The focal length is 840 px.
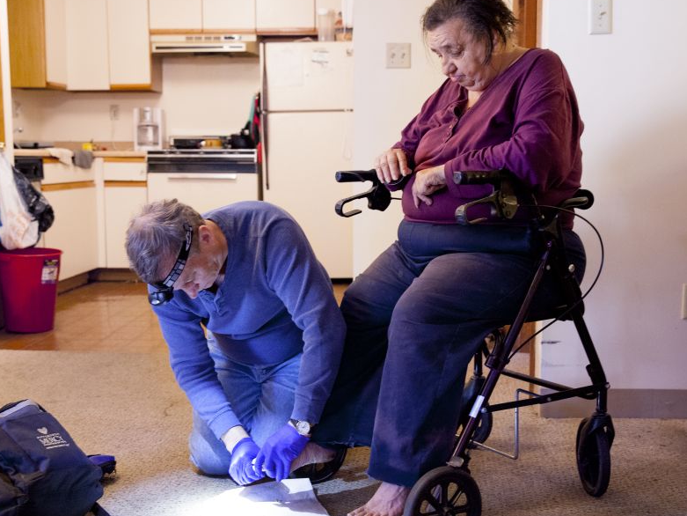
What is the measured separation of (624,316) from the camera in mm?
2570

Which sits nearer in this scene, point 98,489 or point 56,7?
point 98,489

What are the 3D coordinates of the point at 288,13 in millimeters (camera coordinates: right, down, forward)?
(-366, -1639, 5677)

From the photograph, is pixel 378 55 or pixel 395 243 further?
pixel 378 55

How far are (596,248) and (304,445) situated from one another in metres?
1.19

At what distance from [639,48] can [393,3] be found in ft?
3.88

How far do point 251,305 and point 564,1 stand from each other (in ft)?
4.37

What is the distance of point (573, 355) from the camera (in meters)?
2.58

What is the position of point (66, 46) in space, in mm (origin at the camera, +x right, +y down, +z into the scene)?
(-1879, -1435, 5763)

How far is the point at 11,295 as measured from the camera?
3823 millimetres

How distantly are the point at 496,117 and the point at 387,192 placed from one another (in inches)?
14.9

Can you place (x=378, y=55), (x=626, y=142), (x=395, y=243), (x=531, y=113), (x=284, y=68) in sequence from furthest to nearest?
(x=284, y=68), (x=378, y=55), (x=626, y=142), (x=395, y=243), (x=531, y=113)

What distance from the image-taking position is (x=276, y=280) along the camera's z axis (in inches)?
73.4

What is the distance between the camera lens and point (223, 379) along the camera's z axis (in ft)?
7.08

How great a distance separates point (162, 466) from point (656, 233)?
1582mm

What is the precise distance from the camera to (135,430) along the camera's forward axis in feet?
8.19

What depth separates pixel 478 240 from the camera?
180cm

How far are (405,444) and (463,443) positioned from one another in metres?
0.11

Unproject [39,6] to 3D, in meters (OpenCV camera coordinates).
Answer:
(-1.94, -1.60, 5.42)

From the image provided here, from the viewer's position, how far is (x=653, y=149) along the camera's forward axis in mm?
2507

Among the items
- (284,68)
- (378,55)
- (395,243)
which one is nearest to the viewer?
(395,243)

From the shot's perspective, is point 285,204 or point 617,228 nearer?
point 617,228

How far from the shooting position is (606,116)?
2510 millimetres
